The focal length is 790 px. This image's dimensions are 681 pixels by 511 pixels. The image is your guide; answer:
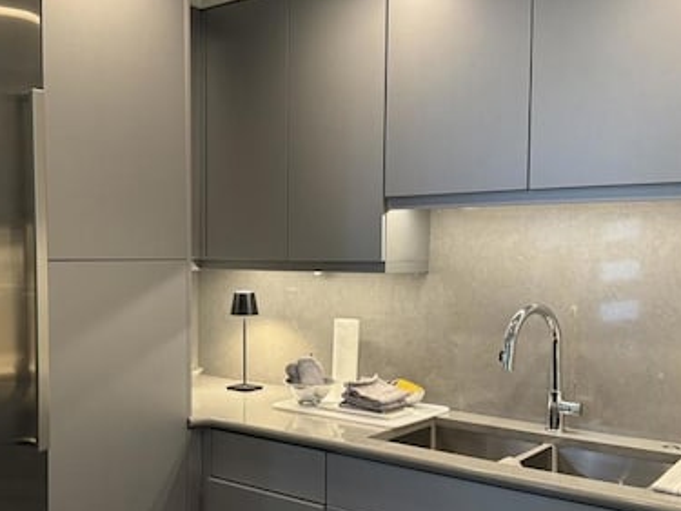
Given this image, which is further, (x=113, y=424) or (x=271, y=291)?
(x=271, y=291)

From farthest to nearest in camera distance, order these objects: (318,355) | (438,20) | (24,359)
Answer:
(318,355)
(438,20)
(24,359)

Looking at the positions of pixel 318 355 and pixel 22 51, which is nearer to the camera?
pixel 22 51

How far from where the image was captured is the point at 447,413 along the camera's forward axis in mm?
2644

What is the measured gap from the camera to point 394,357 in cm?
289

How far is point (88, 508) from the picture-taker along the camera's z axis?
216cm

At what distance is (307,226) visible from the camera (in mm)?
2682

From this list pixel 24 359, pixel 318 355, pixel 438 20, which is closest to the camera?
pixel 24 359

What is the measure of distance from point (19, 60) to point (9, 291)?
586 millimetres

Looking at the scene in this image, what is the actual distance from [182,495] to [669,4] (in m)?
1.96

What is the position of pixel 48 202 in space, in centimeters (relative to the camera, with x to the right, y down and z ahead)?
(-78, -14, 205)

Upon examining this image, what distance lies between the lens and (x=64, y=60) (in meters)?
2.09

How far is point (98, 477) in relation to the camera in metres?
2.19

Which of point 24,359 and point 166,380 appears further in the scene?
point 166,380

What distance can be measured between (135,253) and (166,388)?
1.45ft

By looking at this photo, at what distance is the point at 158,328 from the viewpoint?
240 centimetres

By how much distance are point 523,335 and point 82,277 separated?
4.57ft

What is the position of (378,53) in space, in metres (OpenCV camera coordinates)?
(0.12, -0.63, 2.54)

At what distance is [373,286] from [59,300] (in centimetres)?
124

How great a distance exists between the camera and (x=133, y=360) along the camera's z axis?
90.9 inches

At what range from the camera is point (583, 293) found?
249 centimetres

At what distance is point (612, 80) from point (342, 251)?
0.95 m

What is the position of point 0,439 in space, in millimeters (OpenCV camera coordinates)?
(-850, 459, 1898)
